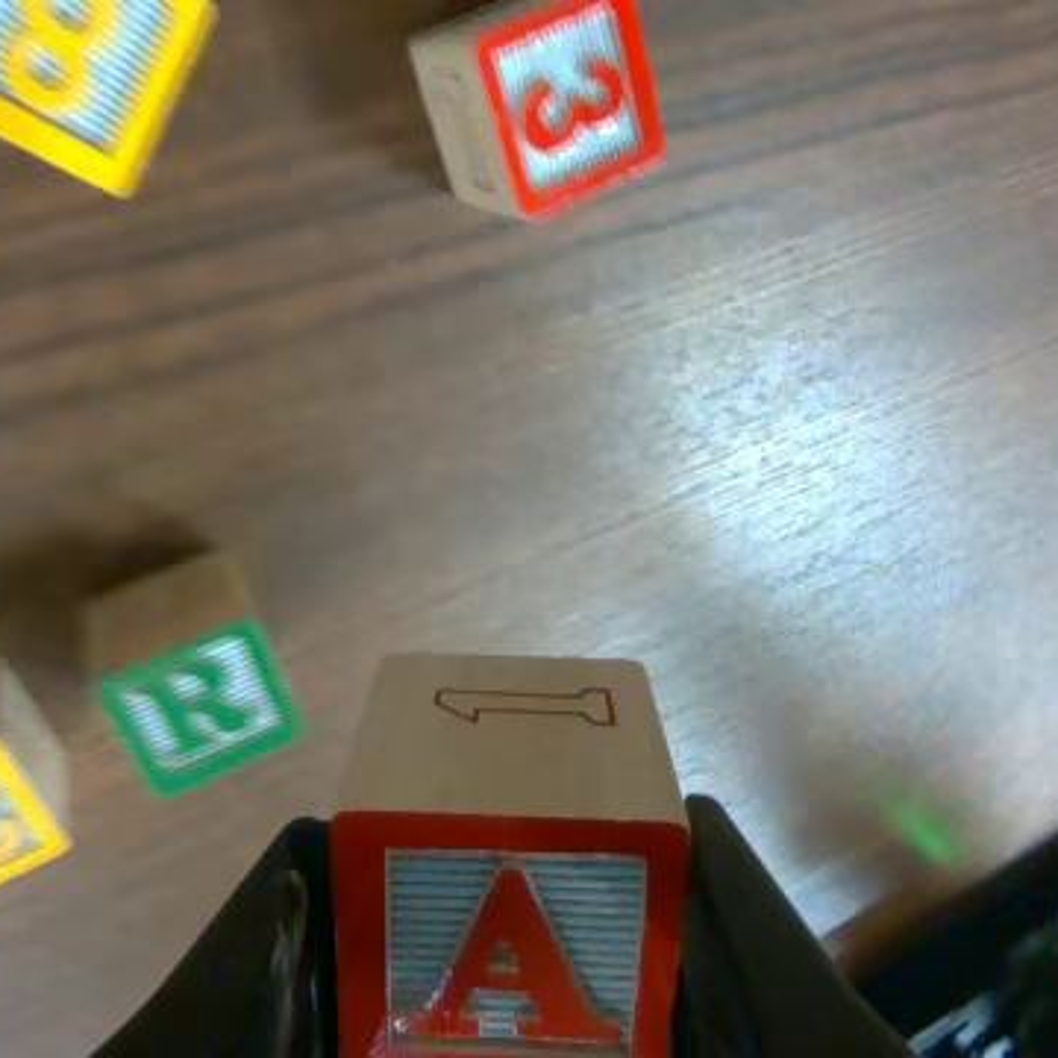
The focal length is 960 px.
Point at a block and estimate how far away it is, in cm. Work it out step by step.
Position in the image: (509, 836)
Edges: (333, 856), (686, 856)
Apparent span = 686 - 333 = 353 px
Real span ≈ 3.0 cm
Distance from the camera = focal length · real span / apparent span = 960 · 3.0 / 353 = 8.2 cm
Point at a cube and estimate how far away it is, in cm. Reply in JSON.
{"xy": [533, 69], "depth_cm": 15.2}
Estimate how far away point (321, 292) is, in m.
0.183
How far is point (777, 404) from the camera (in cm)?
24.0
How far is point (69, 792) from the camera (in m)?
0.205
